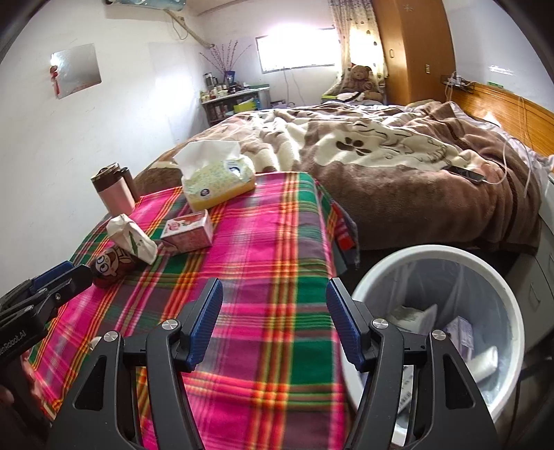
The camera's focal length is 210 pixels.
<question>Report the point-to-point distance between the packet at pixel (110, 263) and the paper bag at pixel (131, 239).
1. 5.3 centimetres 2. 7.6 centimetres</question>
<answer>1</answer>
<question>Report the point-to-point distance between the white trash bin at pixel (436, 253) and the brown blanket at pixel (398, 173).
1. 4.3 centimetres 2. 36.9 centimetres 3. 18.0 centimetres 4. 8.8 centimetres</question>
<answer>2</answer>
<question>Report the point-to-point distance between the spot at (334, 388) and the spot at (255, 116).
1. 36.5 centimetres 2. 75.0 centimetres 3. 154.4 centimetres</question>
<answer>3</answer>
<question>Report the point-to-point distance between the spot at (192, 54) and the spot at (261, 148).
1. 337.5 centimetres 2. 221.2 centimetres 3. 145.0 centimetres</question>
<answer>2</answer>
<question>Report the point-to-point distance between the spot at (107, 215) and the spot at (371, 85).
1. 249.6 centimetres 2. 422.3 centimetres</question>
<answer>1</answer>
